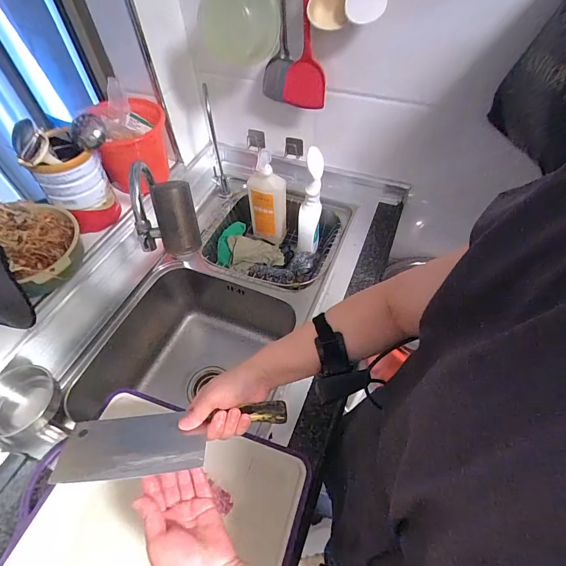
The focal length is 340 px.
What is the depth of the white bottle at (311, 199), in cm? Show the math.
Endpoints: (315, 146), (306, 252)
Physical span ≈ 23.2 cm
Span in the image = √((315 − 306)² + (252 − 146)²) = 106 px
Depth = focal length × physical span ÷ span in the image = 340 × 23.2 ÷ 106 = 74.4 cm
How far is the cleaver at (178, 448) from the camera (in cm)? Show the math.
Endpoints: (62, 446), (286, 421)
Physical span ≈ 27.3 cm
Span in the image = √((286 − 62)² + (446 − 421)²) = 225 px
Depth = focal length × physical span ÷ span in the image = 340 × 27.3 ÷ 225 = 41.3 cm
